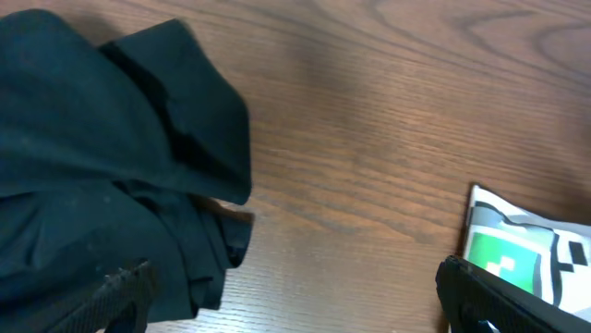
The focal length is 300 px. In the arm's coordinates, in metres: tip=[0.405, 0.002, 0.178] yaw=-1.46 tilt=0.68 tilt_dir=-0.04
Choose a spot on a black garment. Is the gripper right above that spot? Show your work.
Black garment: at (124, 117)
Going straight down, the gripper lands at: (271, 245)
Offset right in the image ≈ -0.118 m
Offset up in the image ≈ 0.097 m
Image right, in the arm's axes = (cos(yaw), sin(yaw)) = (cos(-1.46), sin(-1.46)) = (0.111, -0.994)
Image up, in the arm's axes = (-sin(yaw), cos(yaw)) = (0.994, 0.111)
Move = offset right × image right + offset up × image up = -0.118 × (0.111, -0.994) + 0.097 × (0.994, 0.111) = (0.083, 0.128) m
Target = tip + move = (0.405, 0.002) + (0.083, 0.128) = (0.488, 0.130) m
Distance to move = √(0.083² + 0.128²) = 0.153 m
Lined up (within 0.02 m)? 0.153 ≥ 0.02, so no
